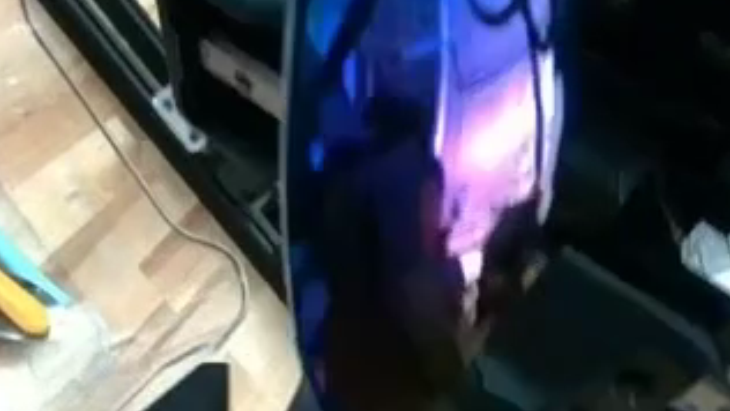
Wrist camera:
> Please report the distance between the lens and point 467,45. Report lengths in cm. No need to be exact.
~8 cm
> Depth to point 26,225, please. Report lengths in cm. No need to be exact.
~42 cm
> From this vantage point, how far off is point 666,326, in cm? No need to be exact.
~13 cm
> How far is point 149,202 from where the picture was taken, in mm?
~515 mm
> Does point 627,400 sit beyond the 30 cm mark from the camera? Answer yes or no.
No
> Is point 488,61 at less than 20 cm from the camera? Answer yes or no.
Yes
